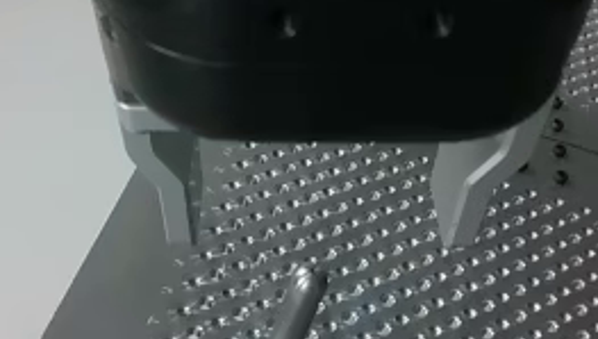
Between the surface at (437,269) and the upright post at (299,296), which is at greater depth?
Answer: the surface at (437,269)
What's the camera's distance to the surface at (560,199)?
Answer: about 50.4 cm
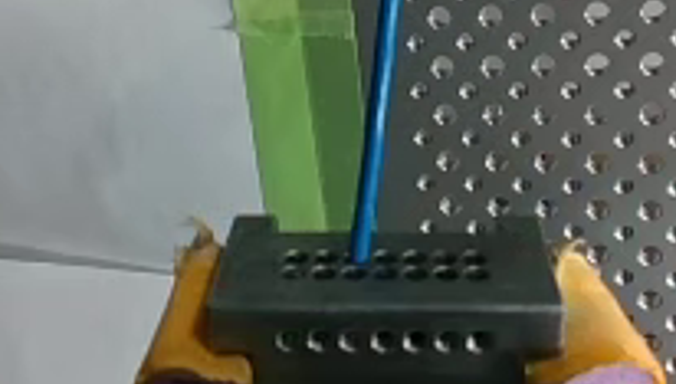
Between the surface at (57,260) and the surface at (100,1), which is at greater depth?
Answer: the surface at (57,260)
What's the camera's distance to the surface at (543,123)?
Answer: about 38.7 cm
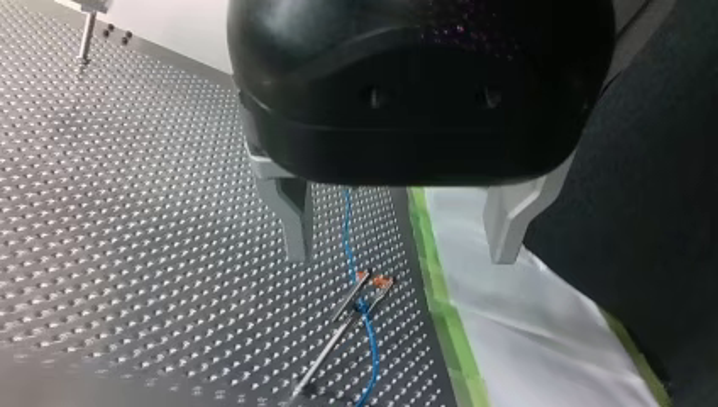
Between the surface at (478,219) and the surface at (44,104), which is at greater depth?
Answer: the surface at (478,219)
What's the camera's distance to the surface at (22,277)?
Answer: about 45.8 cm
